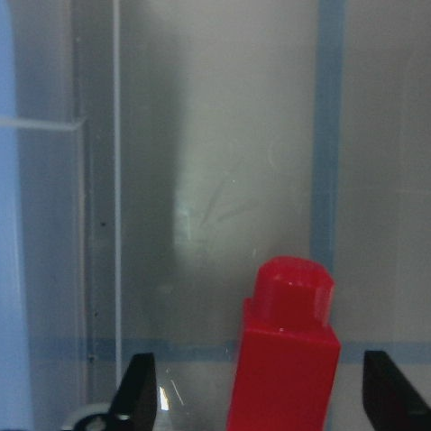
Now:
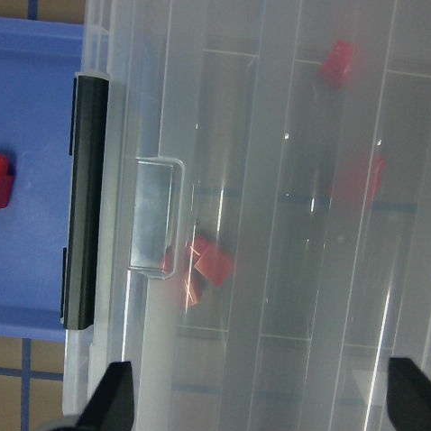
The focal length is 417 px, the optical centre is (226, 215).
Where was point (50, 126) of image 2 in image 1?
out of view
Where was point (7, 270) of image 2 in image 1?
out of view
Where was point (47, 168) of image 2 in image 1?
out of view
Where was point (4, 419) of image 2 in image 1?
out of view
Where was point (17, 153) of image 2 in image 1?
out of view
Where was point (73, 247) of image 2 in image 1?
out of view
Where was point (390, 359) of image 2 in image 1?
on the gripper
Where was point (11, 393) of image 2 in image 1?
out of view
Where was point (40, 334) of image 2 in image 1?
out of view
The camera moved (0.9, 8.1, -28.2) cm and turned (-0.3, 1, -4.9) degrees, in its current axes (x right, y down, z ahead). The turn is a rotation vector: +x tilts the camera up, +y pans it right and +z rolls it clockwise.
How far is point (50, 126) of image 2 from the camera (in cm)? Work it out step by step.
In image 1: out of view, so can't triangulate
Depth ≈ 44.6 cm
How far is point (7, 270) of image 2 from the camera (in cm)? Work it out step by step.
In image 1: out of view, so can't triangulate
Depth ≈ 47.0 cm
